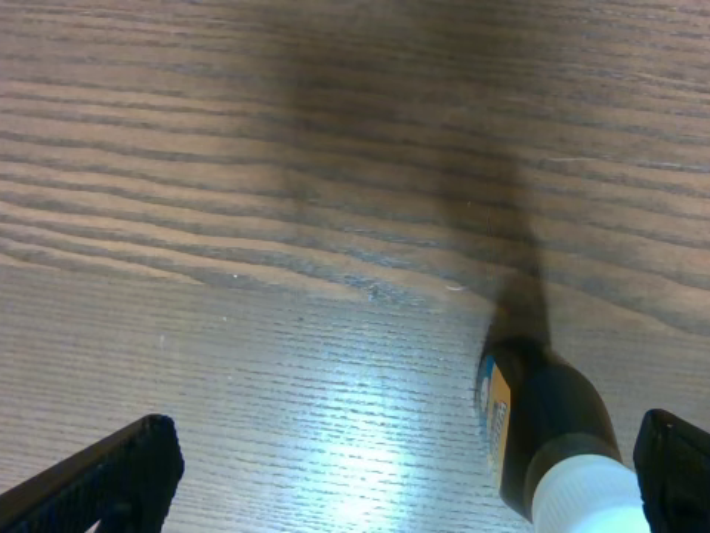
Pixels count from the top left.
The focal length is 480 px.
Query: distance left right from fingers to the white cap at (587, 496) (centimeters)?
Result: 4.4 to the right
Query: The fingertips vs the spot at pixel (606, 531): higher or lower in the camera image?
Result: higher
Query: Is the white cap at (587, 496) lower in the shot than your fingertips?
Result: yes
